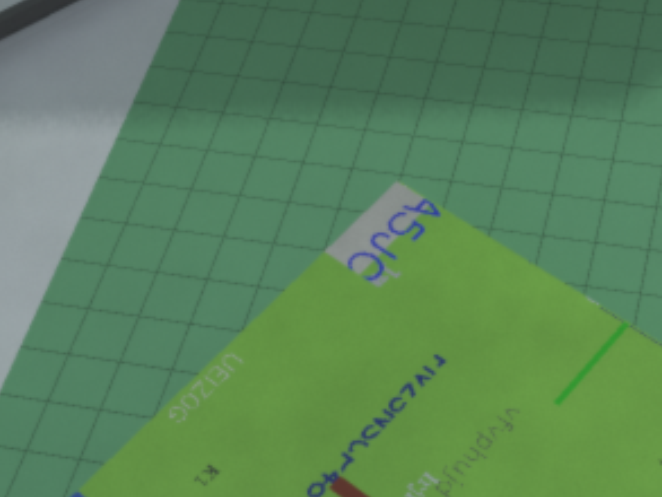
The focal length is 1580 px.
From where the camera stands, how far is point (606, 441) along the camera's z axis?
1.333 feet

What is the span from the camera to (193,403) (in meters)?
0.433

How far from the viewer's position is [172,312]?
1.538ft

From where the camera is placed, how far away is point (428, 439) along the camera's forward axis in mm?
415
